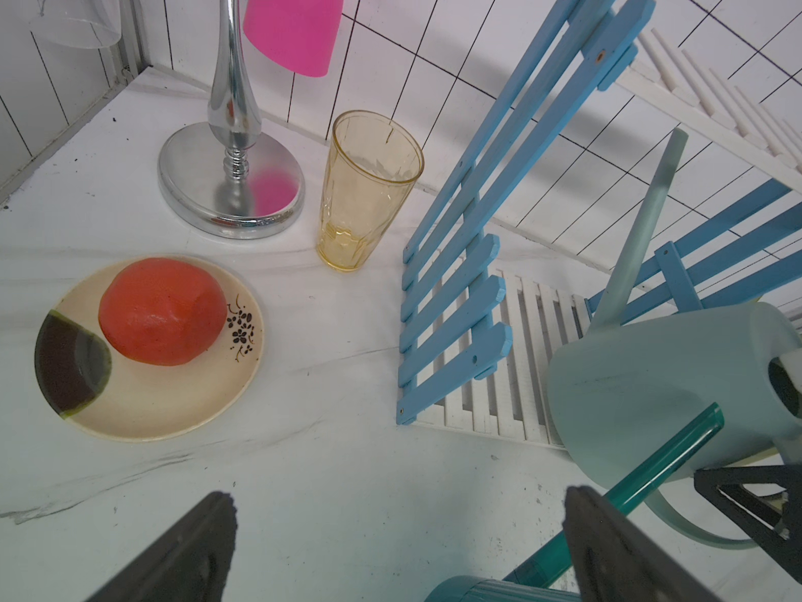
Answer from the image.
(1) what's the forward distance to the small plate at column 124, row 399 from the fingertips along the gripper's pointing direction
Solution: 13.6 cm
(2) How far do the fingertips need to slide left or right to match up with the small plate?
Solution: Left: 19.4 cm
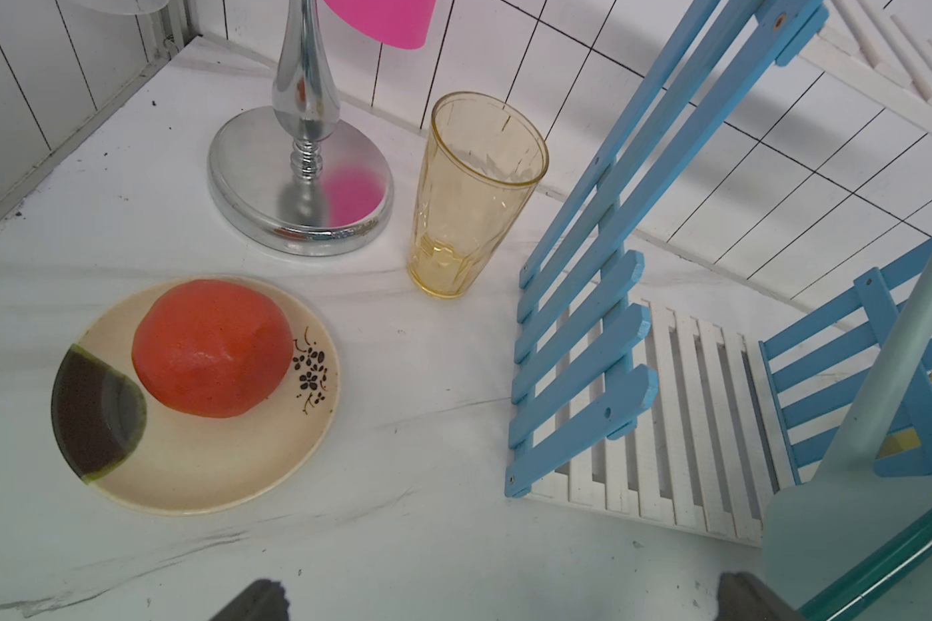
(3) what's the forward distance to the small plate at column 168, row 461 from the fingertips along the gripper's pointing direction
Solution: 14.1 cm
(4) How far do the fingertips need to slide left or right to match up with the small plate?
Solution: Left: 18.3 cm
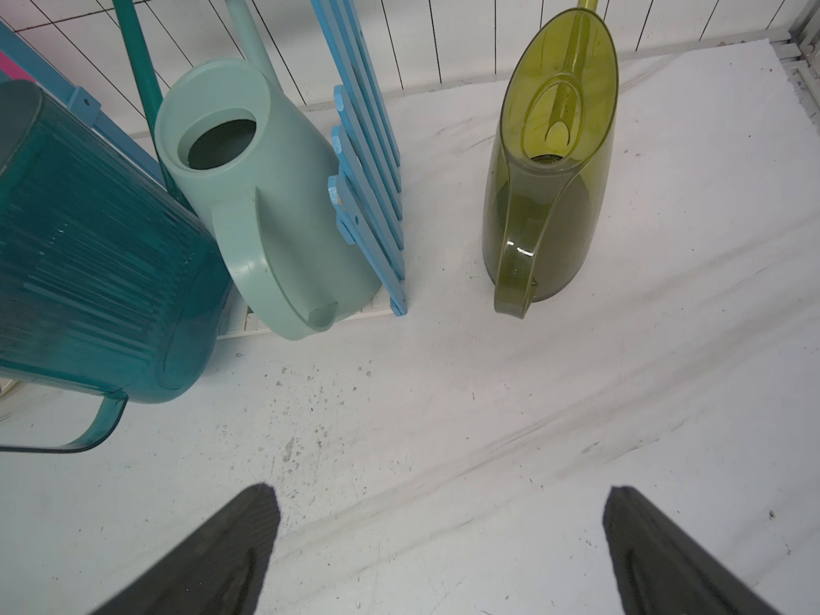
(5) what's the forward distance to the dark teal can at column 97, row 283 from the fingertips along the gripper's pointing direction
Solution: 14.9 cm
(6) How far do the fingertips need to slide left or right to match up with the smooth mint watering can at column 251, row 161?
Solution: Left: 11.9 cm
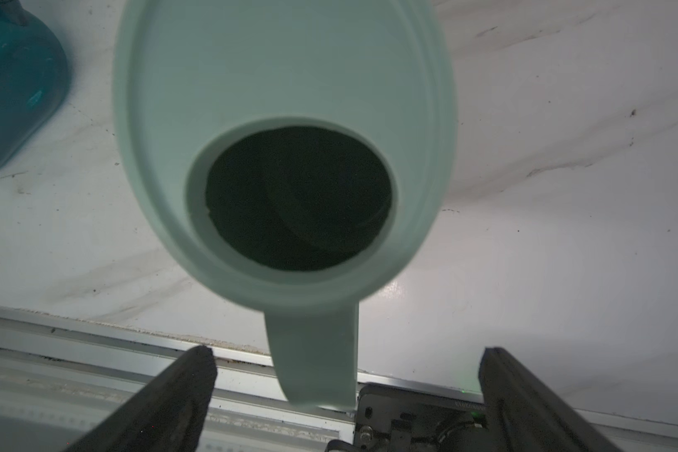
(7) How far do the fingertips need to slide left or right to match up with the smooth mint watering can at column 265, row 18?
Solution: Left: 1.7 cm
